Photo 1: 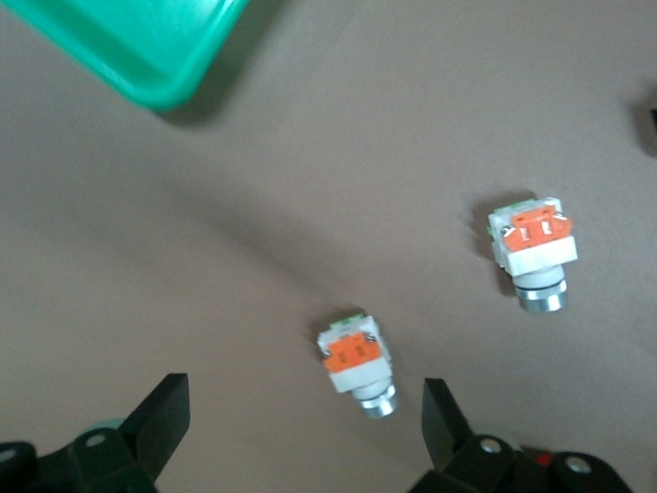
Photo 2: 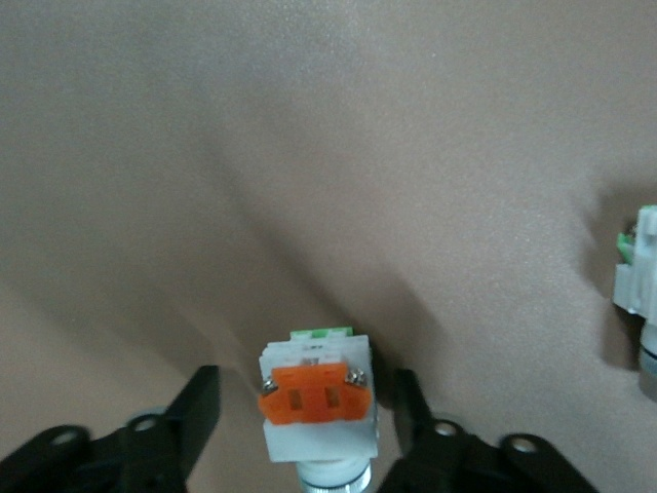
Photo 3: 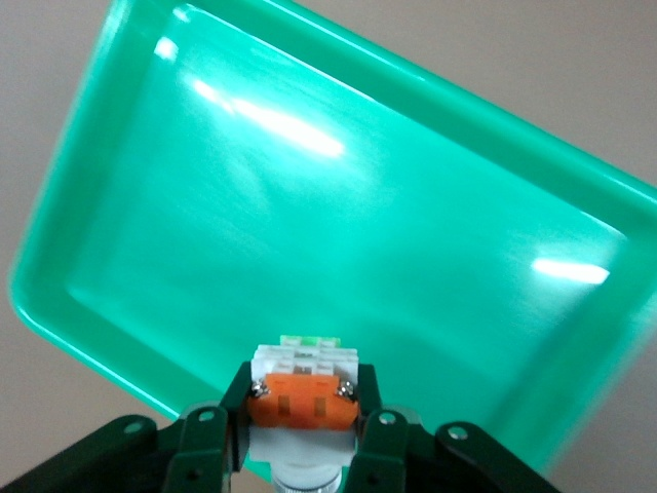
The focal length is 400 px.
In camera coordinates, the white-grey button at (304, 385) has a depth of 12.9 centimetres.
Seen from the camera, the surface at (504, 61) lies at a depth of 21.6 centimetres.
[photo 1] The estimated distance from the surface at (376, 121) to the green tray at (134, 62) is 14.4 centimetres.
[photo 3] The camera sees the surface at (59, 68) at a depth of 25.7 centimetres.
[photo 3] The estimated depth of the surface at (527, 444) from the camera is 22.5 centimetres.
